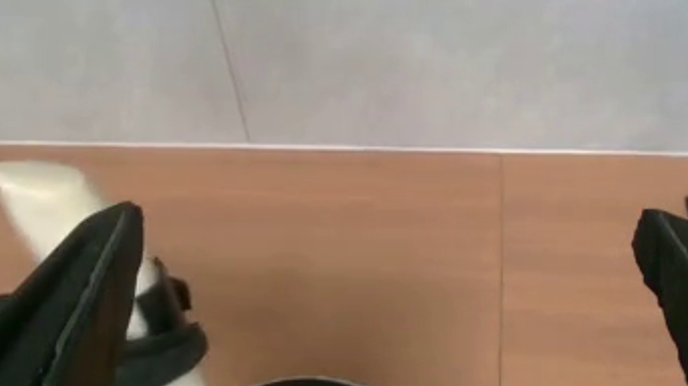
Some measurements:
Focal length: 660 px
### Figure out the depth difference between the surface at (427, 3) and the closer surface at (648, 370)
Around 109mm.

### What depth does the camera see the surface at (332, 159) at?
Around 816mm.

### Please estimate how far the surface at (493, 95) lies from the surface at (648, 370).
Around 324mm.

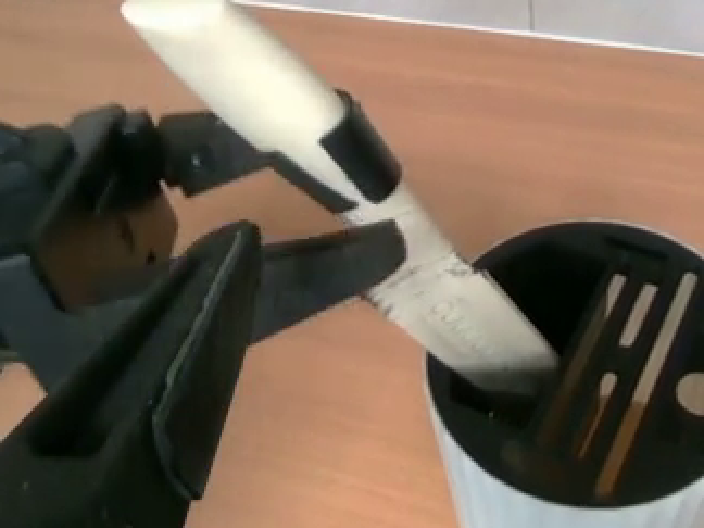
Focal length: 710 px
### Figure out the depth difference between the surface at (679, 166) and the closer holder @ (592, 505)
Around 362mm.

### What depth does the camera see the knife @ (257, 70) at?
Around 194mm.

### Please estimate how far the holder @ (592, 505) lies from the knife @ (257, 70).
Around 201mm.

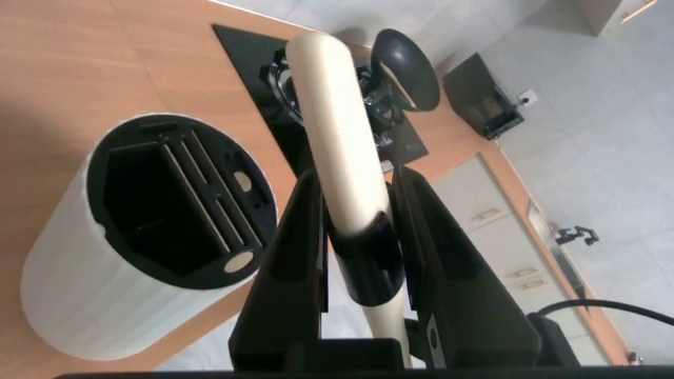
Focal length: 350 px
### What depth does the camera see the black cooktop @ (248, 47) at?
Around 738mm.

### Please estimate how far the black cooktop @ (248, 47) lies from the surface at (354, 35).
Around 528mm.

